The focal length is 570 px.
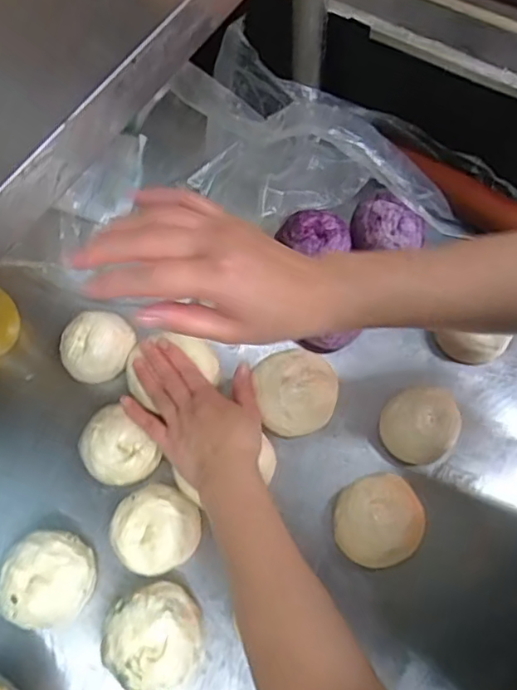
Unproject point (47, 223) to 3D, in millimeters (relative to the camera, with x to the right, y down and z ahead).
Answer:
(-233, -134, 630)

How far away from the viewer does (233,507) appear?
42.7 cm

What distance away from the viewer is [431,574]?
519 mm

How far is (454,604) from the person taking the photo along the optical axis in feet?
1.673

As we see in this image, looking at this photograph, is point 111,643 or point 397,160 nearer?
point 111,643

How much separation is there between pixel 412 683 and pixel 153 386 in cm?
35.0

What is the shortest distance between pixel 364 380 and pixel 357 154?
23.9cm

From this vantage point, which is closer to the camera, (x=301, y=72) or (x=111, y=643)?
(x=111, y=643)

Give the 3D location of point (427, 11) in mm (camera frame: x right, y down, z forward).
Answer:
(212, -417, 713)

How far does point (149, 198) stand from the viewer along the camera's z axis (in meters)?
0.346

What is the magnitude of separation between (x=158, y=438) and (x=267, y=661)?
0.765 ft

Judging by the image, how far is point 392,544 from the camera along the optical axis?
0.488m

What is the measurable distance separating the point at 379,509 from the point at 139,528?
21.1cm

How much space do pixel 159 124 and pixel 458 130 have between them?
386 millimetres

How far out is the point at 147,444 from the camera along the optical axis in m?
0.537

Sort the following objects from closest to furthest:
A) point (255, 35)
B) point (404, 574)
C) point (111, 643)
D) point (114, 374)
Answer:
point (111, 643)
point (404, 574)
point (114, 374)
point (255, 35)

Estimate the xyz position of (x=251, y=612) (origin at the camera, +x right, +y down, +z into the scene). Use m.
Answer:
(-0.005, 0.186, 0.394)

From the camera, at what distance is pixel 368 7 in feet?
2.462

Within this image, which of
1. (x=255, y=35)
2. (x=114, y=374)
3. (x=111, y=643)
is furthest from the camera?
(x=255, y=35)

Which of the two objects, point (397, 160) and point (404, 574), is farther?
point (397, 160)

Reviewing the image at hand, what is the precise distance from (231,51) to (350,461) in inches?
19.48

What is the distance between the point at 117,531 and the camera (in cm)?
50.4

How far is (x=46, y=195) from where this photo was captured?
0.613 m
